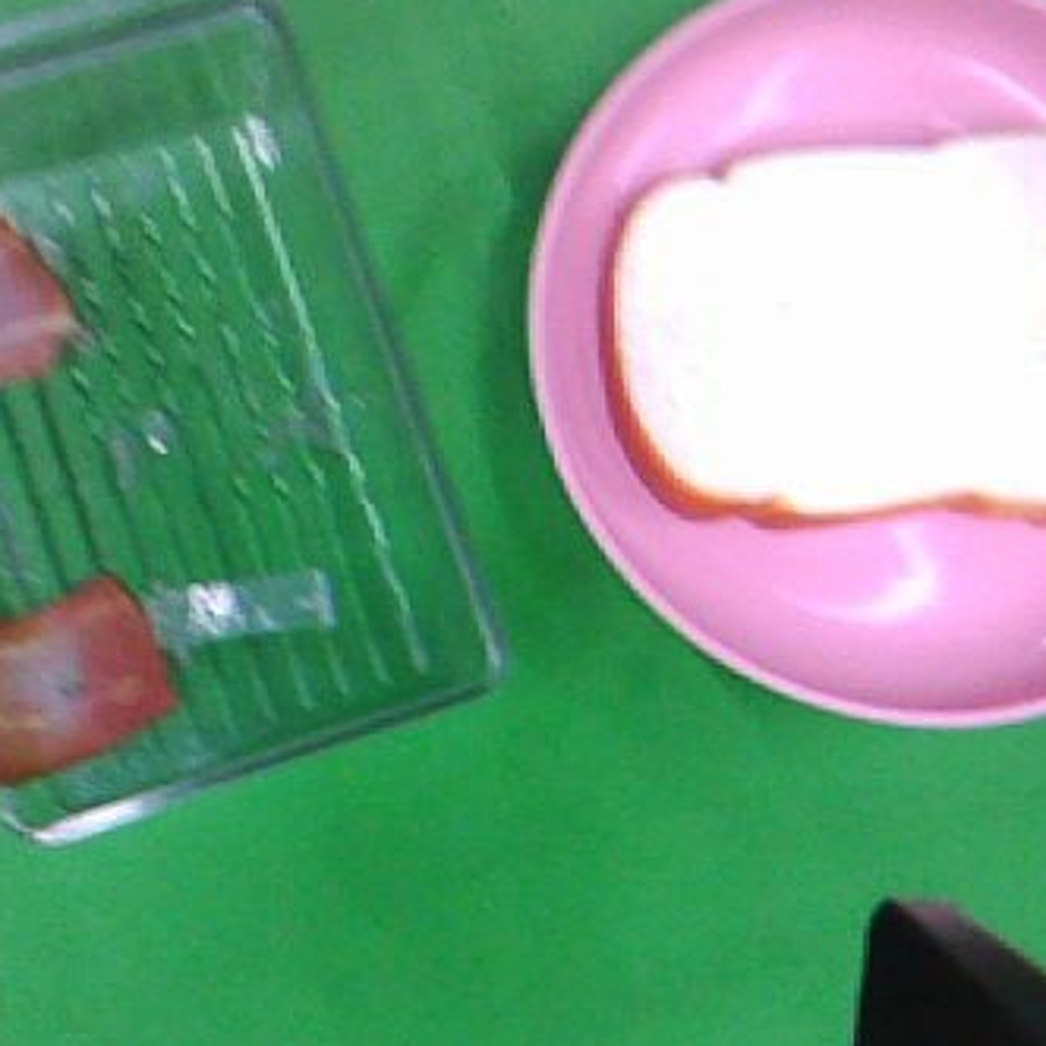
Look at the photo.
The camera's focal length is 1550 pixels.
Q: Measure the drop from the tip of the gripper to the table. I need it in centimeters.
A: The tips are 31.5 centimetres up.
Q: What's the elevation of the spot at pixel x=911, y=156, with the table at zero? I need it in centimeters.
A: It's 2.1 centimetres up.
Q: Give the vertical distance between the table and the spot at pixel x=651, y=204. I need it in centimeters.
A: It's 2.2 centimetres up.
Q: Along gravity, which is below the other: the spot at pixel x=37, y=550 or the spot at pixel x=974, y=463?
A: The spot at pixel x=37, y=550 is lower.
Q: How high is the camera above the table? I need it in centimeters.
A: The camera is at 43.9 centimetres.
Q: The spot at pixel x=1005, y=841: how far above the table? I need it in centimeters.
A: It's 0.0 centimetres up.
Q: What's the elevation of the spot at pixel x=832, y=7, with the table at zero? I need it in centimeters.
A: Its height is 3.1 centimetres.
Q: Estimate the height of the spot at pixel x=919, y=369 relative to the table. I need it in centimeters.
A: Its height is 2.4 centimetres.
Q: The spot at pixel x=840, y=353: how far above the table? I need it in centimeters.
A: It's 2.3 centimetres up.
